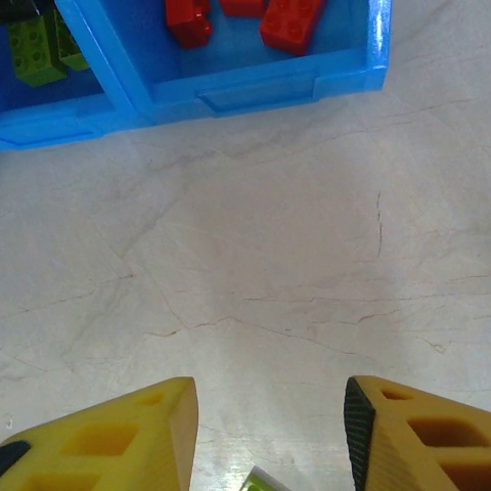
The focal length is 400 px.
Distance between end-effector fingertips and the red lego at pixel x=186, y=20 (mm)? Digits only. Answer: 259
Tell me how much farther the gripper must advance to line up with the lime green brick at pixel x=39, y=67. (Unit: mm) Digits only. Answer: 258
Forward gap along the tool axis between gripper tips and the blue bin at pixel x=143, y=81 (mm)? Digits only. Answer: 183
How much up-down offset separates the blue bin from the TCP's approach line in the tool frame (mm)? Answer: up by 56
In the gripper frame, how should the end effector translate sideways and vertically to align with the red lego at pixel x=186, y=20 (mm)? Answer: left by 55 and up by 90
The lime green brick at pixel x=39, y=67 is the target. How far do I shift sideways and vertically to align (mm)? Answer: left by 172 and up by 62
